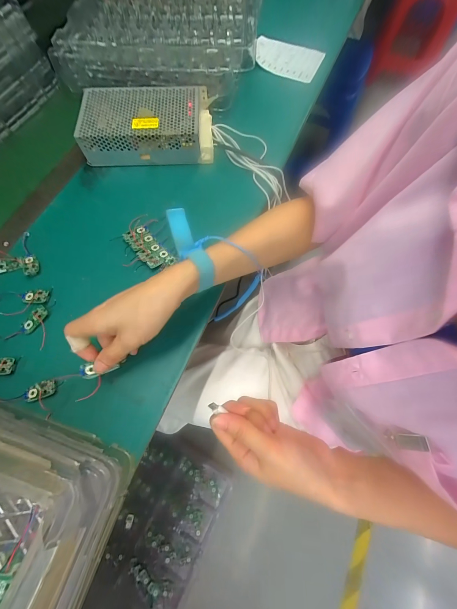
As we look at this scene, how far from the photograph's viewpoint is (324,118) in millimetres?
1237

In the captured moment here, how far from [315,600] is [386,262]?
1.16 metres

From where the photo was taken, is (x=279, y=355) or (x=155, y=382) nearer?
(x=155, y=382)

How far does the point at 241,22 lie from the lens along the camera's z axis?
0.45 meters

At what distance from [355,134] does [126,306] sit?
283 millimetres

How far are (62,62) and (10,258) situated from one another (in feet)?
1.06

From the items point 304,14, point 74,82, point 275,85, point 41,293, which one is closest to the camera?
point 41,293

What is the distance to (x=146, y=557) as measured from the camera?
74.2cm

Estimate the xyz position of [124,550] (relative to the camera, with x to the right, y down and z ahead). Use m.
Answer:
(-0.304, 0.722, 0.744)

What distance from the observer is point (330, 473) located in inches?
9.17

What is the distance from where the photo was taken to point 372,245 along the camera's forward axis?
0.22 m

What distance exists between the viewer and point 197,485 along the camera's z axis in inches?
32.04

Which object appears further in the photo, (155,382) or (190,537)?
(190,537)

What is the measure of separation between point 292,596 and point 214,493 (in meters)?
0.42

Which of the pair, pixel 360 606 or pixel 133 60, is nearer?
pixel 133 60

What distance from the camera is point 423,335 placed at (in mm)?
181

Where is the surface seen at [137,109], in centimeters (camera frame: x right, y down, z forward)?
(-14.5, -31.1, 40.4)

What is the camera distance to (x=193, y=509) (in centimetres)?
79.0

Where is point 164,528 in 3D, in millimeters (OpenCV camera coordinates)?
(-196, 684, 775)

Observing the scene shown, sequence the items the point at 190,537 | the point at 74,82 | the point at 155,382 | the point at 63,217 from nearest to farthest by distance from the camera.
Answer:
1. the point at 155,382
2. the point at 63,217
3. the point at 74,82
4. the point at 190,537

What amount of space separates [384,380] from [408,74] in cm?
237.3

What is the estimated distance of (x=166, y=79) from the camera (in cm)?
41.6

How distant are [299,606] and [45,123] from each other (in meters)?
1.46
